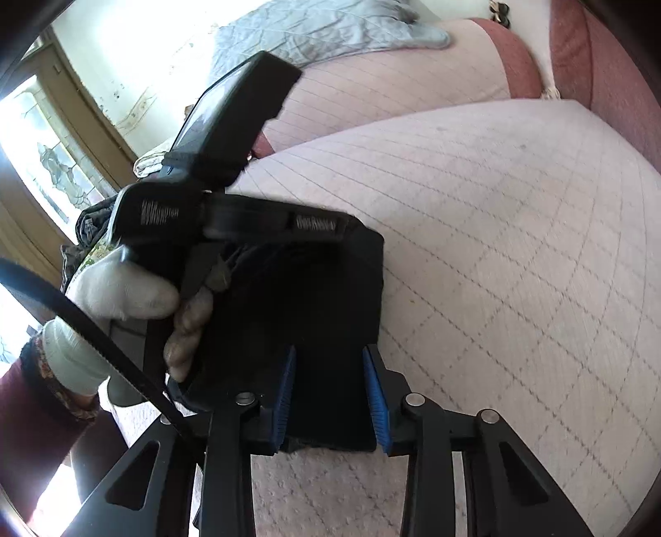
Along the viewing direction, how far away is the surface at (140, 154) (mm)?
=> 1017 mm.
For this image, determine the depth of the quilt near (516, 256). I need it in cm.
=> 14.6 cm.
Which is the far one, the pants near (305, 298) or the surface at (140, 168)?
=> The surface at (140, 168).
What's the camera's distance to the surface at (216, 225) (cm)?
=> 9.1 cm.
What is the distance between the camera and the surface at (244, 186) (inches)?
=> 19.6 in.
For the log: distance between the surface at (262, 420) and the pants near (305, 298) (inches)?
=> 3.3 in.
